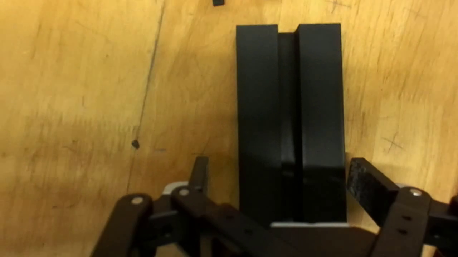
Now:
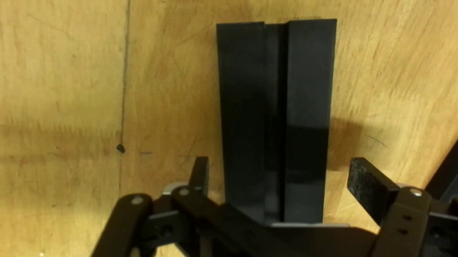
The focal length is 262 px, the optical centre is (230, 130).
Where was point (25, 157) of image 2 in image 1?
[39, 150]
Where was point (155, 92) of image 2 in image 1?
[176, 89]
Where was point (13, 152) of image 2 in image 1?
[29, 145]
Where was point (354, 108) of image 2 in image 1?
[366, 110]
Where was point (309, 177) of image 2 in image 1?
[327, 178]
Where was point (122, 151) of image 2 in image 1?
[136, 147]
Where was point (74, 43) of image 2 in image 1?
[110, 45]
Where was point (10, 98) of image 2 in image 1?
[42, 91]
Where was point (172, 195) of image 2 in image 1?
on the gripper
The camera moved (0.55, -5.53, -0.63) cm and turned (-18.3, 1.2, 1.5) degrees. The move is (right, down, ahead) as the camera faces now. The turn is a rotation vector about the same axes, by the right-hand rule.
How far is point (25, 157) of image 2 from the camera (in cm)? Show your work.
In image 1: (39, 150)
Lens distortion: small
Corrected for the turn = (39, 150) rotated by (18.3, -1.2, -1.5) degrees = (25, 70)
Disparity in y = 70 - 157 = -87 px
Pixels from centre = 70 - 130 = -60 px
Depth = (focal length * move down - pixels from centre * move ahead) / disparity = (262 * (-5.53) - (-60) * (-0.63)) / (-87) = (-1448.86 - 37.8) / (-87) = -1486.66 / (-87) = 17.1 cm
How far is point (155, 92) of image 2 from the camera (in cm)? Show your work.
In image 1: (176, 89)
Lens distortion: small
Corrected for the turn = (176, 89) rotated by (18.3, -1.2, -1.5) degrees = (162, -3)
Disparity in y = -3 - 92 = -95 px
Pixels from centre = -3 - 130 = -133 px
Depth = (focal length * move down - pixels from centre * move ahead) / disparity = (262 * (-5.53) - (-133) * (-0.63)) / (-95) = (-1448.86 - 83.79) / (-95) = -1532.65 / (-95) = 16.1 cm
